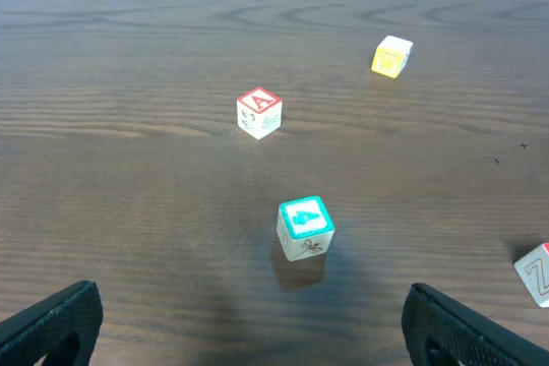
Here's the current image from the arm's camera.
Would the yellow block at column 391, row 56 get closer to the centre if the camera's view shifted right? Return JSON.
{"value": "yes"}
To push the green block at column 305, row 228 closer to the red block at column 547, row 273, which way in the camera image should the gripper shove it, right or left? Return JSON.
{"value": "right"}
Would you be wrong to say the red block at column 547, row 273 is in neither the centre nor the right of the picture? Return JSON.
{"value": "yes"}
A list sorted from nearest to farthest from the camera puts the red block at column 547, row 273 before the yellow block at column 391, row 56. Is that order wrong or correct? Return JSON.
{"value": "correct"}
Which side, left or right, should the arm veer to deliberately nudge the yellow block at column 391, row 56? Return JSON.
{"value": "right"}
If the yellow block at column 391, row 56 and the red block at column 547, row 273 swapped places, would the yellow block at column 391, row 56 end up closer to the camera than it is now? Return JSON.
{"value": "yes"}
